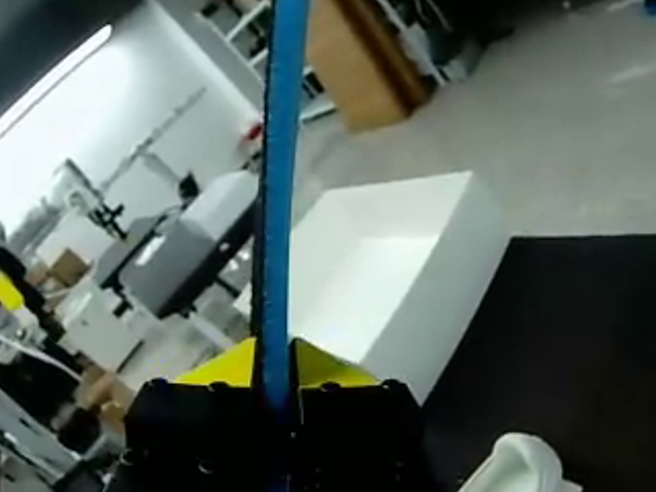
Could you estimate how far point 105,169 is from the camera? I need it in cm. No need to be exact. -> Roughly 430 cm from the viewpoint.
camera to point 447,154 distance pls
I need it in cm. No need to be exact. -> Approximately 259 cm.
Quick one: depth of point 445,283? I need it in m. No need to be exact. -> The camera is 0.55 m from point 445,283.
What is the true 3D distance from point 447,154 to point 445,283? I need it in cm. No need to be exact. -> About 222 cm.
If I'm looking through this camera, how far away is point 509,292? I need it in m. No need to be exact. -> 0.58 m.
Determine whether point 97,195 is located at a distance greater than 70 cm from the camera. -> Yes
